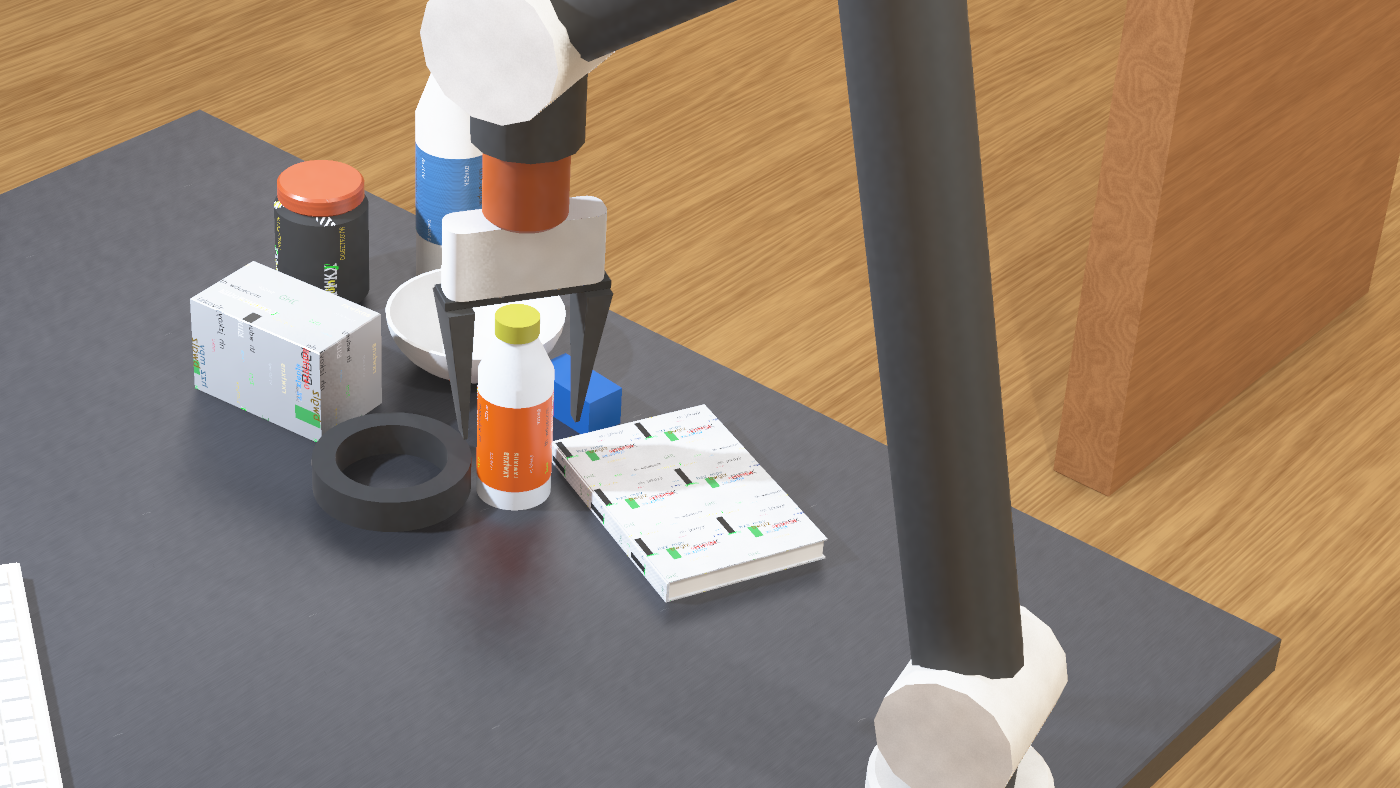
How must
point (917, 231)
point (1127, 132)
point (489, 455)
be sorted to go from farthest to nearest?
point (1127, 132), point (489, 455), point (917, 231)

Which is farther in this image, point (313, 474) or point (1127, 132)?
point (1127, 132)

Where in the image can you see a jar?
(323, 227)

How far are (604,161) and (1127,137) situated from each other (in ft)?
3.364

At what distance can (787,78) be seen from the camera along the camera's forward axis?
3.955 m

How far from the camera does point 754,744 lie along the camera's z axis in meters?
1.620

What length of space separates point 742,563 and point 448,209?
41.3cm

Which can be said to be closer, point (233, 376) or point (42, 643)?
point (42, 643)

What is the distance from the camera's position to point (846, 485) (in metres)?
1.855

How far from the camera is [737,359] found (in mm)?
3300

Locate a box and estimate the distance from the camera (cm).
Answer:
(286, 350), 183.5 cm

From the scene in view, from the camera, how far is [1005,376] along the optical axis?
10.834 ft

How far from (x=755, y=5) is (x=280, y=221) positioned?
2.280 m

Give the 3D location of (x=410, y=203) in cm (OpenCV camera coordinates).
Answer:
(-38.7, -25.5, 357.8)

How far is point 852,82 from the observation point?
133.8 centimetres

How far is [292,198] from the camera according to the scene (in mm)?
1950

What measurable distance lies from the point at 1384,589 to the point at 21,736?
182.8 centimetres

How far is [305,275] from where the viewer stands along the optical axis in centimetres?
197.8

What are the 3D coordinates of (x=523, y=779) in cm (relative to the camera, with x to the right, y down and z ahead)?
(-10.4, 22.8, 158.2)
